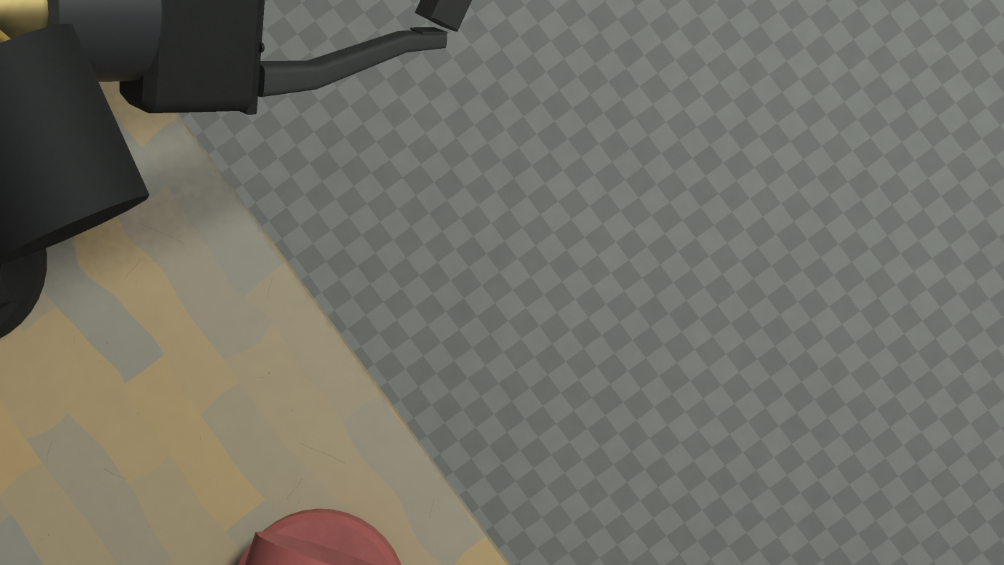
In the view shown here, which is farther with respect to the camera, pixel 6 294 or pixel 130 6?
pixel 6 294

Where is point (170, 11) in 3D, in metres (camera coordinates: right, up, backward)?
(-0.155, 0.126, -1.365)

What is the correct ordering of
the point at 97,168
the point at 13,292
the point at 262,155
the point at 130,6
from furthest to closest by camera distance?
1. the point at 262,155
2. the point at 13,292
3. the point at 130,6
4. the point at 97,168

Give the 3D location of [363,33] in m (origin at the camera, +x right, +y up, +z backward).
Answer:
(-0.118, 0.212, -2.493)

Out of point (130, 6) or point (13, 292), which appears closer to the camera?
point (130, 6)

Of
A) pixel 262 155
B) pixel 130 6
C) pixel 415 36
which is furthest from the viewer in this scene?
pixel 262 155

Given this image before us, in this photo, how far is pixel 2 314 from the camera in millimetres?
1634

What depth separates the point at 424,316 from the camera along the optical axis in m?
2.49

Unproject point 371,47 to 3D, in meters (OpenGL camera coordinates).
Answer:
(-0.064, 0.116, -1.442)

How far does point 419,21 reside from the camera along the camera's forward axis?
2.49m

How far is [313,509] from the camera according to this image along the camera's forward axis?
65.45 inches

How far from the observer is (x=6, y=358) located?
1.67 meters

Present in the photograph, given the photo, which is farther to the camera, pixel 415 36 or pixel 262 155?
pixel 262 155

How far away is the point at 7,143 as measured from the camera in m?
1.23

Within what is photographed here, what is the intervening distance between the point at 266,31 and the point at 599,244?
33.7 centimetres

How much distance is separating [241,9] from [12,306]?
0.32 m

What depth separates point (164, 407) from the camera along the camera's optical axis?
1.67m

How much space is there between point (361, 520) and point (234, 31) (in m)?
0.38

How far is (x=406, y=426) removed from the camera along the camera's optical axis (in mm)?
1674

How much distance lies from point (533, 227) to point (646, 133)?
0.410ft

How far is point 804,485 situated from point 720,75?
1.170 ft

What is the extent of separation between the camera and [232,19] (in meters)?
1.38

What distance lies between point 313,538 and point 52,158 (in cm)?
45.4
